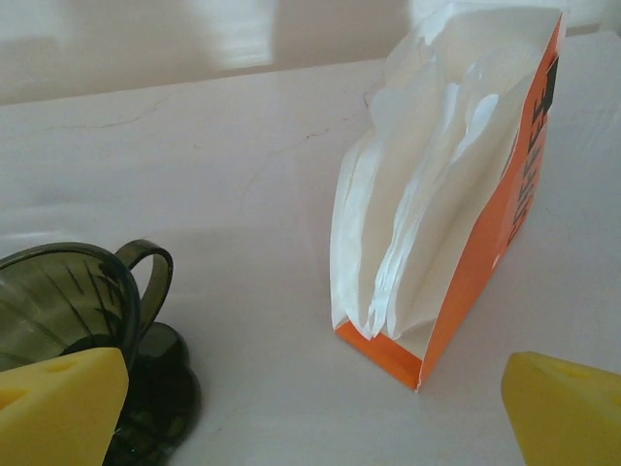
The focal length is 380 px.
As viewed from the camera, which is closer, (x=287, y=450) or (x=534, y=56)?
(x=534, y=56)

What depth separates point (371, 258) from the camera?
0.185 m

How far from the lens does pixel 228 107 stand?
1.219 feet

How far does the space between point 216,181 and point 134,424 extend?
183 millimetres

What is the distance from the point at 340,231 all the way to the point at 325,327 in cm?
6.7

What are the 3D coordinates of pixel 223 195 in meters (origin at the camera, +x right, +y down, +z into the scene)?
(-0.066, -0.029, 0.297)

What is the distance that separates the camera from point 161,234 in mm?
281

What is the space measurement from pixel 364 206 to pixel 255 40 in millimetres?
296

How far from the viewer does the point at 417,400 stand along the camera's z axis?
0.616 feet

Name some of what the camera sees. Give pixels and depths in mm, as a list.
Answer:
- dark dripper (68,311): 186 mm

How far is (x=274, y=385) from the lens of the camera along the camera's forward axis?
0.664 ft

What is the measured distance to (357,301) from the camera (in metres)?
0.195

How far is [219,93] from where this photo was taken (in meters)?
0.390

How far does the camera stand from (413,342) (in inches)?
8.08

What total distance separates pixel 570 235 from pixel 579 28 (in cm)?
26.5

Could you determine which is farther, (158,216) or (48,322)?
(158,216)

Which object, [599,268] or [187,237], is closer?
[599,268]

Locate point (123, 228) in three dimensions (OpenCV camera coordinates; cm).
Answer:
(-14.2, -0.3, 29.1)
